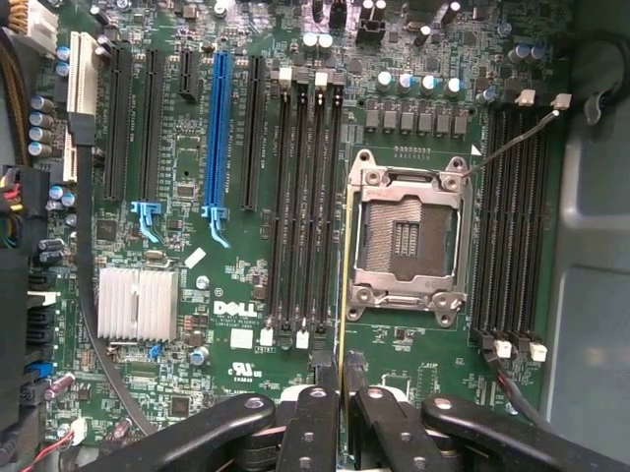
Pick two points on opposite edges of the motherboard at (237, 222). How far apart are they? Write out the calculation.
Real size ≈ 31.1 cm
Edge pixels: (48, 222), (555, 222)
Apparent size = 555 - 48 = 507 px
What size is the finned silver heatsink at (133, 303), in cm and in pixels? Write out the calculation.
Real size ≈ 4.7 cm
Edge pixels: (98, 302), (176, 306)
Apparent size = sqrt((176 - 98)^2 + (306 - 302)^2) = 78 px
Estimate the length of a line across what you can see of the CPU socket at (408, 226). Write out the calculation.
Real size ≈ 8.4 cm
Edge pixels: (403, 309), (412, 168)
Apparent size = sqrt((412 - 403)^2 + (309 - 168)^2) = 141 px
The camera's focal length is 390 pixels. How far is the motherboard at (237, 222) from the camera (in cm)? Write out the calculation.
Distance from the camera = focal length * real size / apparent size = 390 * 31.1 / 507 = 23.9 cm
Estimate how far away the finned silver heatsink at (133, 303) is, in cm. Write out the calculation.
Distance from the camera = focal length * real size / apparent size = 390 * 4.7 / 78 = 23.5 cm
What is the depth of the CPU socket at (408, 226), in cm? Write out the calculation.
Distance from the camera = focal length * real size / apparent size = 390 * 8.4 / 141 = 23.2 cm
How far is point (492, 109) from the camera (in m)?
0.229
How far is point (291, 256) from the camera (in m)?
0.233
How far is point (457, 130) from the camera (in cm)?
22.8
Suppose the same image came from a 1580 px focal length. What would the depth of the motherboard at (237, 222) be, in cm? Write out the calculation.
Distance from the camera = focal length * real size / apparent size = 1580 * 31.1 / 507 = 96.9 cm
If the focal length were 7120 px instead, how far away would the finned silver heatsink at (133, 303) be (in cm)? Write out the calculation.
Distance from the camera = focal length * real size / apparent size = 7120 * 4.7 / 78 = 429.0 cm
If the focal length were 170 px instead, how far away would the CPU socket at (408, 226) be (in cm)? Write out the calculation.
Distance from the camera = focal length * real size / apparent size = 170 * 8.4 / 141 = 10.1 cm
